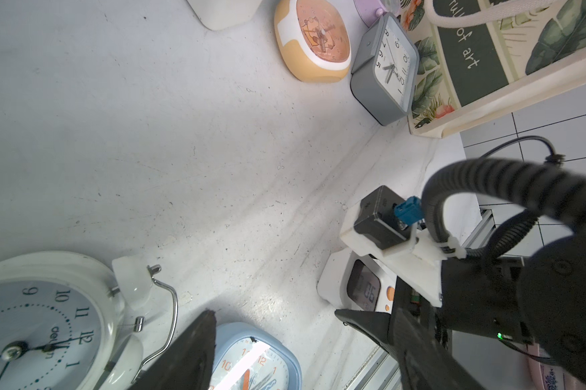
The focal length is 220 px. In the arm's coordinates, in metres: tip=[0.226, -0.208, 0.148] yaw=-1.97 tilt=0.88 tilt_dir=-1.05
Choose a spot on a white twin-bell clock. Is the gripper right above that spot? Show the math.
White twin-bell clock: at (37, 324)
Where the gripper would land: (213, 278)
Gap right in the image ≈ -0.095 m
Gap up in the image ≈ -0.006 m
Image right, in the arm's axes = (cos(yaw), sin(yaw)) = (cos(-1.97), sin(-1.97)) = (-0.389, -0.921)
Image up, in the arm's axes = (-sin(yaw), cos(yaw)) = (0.921, -0.389)
Move = gap right * image right + gap up * image up = -0.095 * (-0.389, -0.921) + (-0.006) * (0.921, -0.389) = (0.031, 0.090) m
Goal = tip + move = (0.226, -0.208) + (0.031, 0.090) = (0.257, -0.118) m
Distance to move = sqrt(0.031^2 + 0.090^2) = 0.095 m
Lined up (within 0.02 m)? 0.095 >= 0.02, so no
